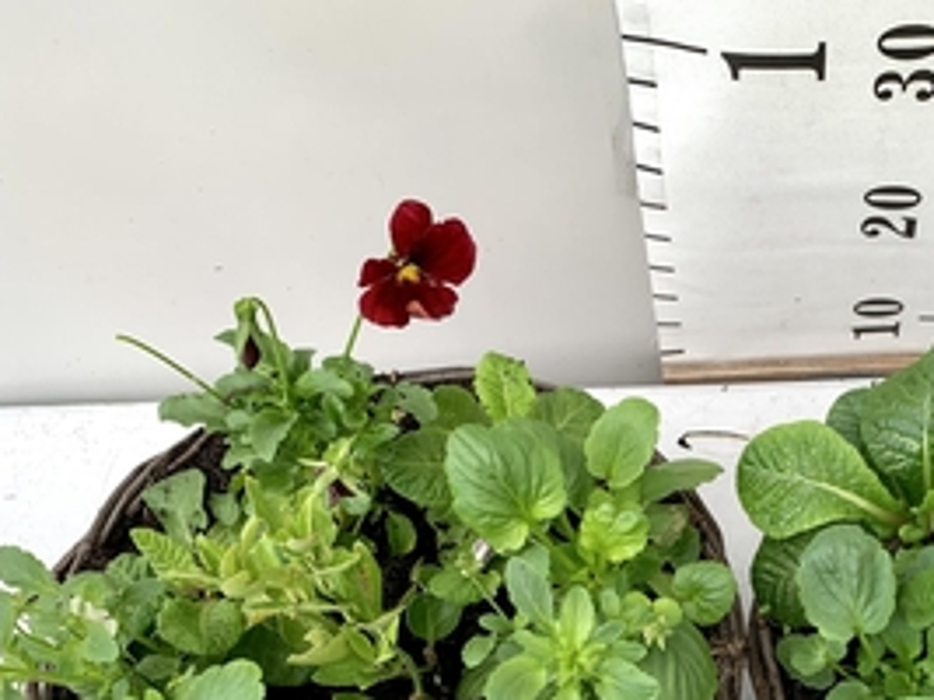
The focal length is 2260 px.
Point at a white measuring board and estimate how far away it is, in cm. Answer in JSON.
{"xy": [837, 155], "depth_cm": 123.4}
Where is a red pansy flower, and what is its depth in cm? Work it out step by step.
Pixel: (418, 267)
Endpoints: (376, 323), (453, 218)
Size in the image = √((453 - 376)² + (323 - 218)²) = 130 px
Actual size ≈ 6.1 cm
Distance = focal length · actual size / size in the image = 2260 · 6.1 / 130 = 106.0 cm
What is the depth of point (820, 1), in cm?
112.3
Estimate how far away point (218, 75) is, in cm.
118.0
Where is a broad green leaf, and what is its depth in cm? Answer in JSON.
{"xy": [932, 411], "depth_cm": 110.5}
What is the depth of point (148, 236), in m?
1.302
